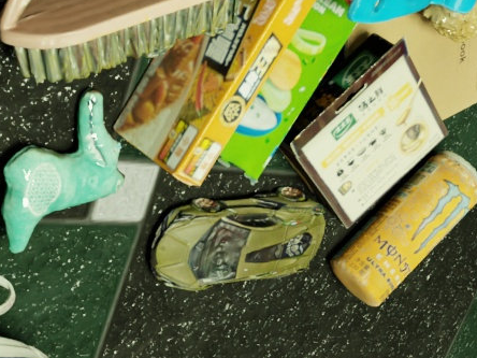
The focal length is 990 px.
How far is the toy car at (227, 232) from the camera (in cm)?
75.1
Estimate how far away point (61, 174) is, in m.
0.602
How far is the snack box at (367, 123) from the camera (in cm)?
75.0
